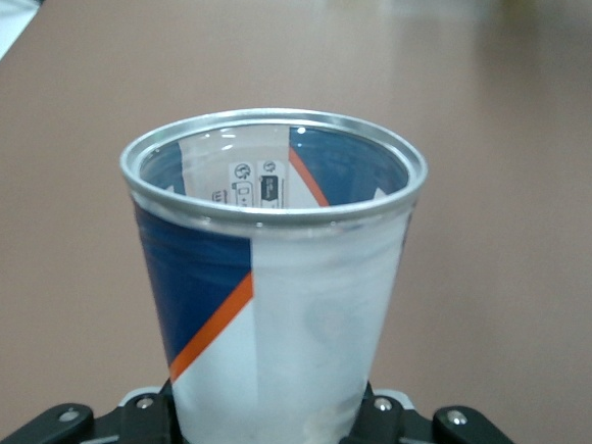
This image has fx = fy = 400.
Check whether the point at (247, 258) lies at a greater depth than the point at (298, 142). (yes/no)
No.

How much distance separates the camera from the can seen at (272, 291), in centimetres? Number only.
8.7

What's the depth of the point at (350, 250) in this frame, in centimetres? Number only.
8.6

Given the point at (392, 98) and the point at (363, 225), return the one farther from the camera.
point at (392, 98)

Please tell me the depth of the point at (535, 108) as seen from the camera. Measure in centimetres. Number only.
36.8

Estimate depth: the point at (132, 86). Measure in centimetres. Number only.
40.1

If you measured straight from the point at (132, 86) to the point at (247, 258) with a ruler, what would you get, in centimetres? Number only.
38.3

